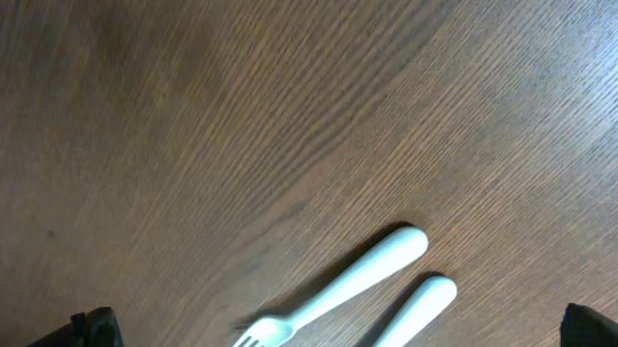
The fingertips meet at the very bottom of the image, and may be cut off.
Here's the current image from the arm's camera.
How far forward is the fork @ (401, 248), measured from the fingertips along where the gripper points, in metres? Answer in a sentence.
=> In the pointing direction, the distance still to close between the jaws and the fork @ (401, 248) is 0.134 m.
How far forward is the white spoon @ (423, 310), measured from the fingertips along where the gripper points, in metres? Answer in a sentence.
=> In the pointing direction, the distance still to close between the jaws and the white spoon @ (423, 310) is 0.136 m.
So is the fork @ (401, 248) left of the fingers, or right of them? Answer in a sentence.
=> The fork @ (401, 248) is positioned to the gripper's right.
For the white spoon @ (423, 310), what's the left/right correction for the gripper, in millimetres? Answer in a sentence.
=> The lateral move that lines the hand up with the white spoon @ (423, 310) is 57 mm right.
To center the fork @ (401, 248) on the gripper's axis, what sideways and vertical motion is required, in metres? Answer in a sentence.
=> Aligning the claw with the fork @ (401, 248) in the gripper frame takes 0.040 m right and 0.070 m down.
